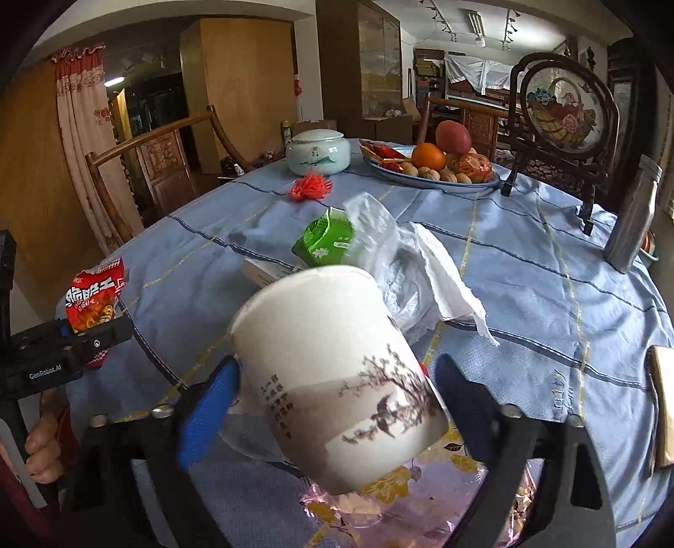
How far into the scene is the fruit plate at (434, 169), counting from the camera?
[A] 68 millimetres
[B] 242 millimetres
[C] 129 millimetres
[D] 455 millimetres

[D] 455 millimetres

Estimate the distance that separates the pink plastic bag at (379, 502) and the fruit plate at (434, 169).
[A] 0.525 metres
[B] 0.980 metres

[A] 0.525 metres

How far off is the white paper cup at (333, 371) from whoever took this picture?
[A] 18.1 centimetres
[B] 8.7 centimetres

[B] 8.7 centimetres

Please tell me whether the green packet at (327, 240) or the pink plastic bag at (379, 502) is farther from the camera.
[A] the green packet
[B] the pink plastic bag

[A] the green packet

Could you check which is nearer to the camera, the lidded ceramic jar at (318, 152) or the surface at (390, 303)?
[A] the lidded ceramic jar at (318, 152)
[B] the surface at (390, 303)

[B] the surface at (390, 303)

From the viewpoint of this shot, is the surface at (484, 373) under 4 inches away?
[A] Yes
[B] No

[B] No

